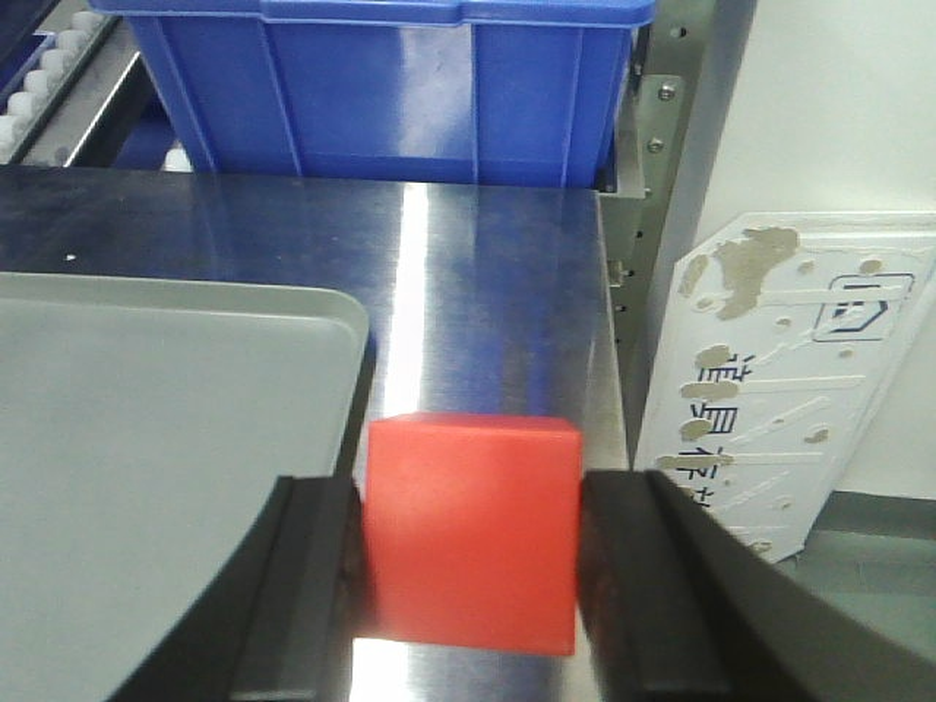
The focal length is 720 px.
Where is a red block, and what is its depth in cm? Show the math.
Pixel: (473, 525)
Opposite edges: (365, 529), (578, 537)
Size in pixels = √((578 - 365)² + (537 - 529)²) = 213 px
Physical size ≈ 3.2 cm
Depth = focal length · physical size / size in pixels = 720 · 3.2 / 213 = 10.8 cm
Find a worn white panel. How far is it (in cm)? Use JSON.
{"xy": [790, 382], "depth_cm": 94.3}
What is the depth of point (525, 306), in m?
0.445
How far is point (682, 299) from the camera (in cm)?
85.1
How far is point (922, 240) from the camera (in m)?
0.811
